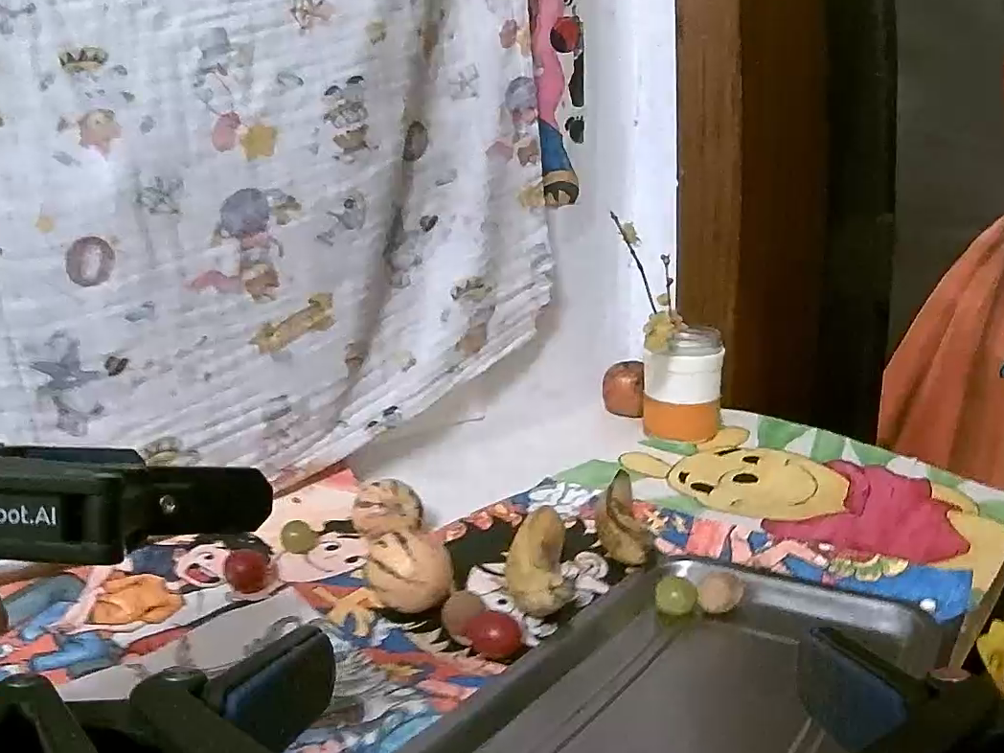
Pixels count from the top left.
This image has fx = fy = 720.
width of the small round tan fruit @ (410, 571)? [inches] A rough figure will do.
roughly 2in
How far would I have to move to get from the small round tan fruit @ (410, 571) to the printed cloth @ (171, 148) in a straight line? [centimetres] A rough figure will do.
roughly 34cm
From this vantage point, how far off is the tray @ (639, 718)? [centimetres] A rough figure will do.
roughly 35cm
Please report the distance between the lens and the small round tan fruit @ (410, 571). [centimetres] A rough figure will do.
roughly 43cm
